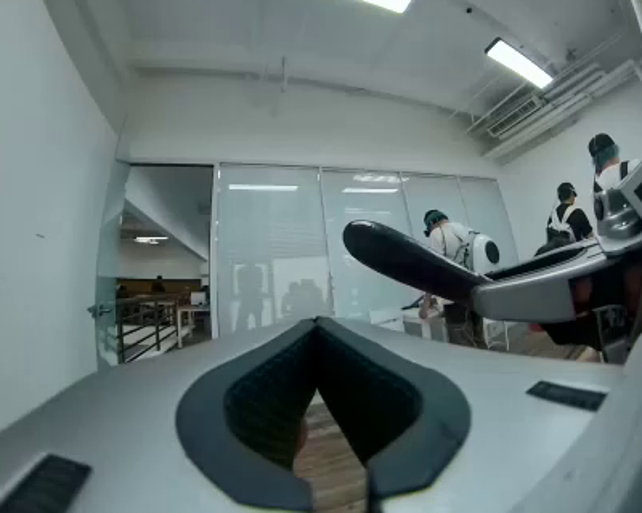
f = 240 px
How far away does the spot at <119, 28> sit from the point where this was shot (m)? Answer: 1.19
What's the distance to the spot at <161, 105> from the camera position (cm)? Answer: 204
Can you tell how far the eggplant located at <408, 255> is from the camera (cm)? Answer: 21
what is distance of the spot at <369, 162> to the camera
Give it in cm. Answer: 277
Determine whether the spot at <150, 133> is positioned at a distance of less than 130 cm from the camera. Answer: No.
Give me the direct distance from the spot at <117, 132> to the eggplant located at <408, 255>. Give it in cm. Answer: 269
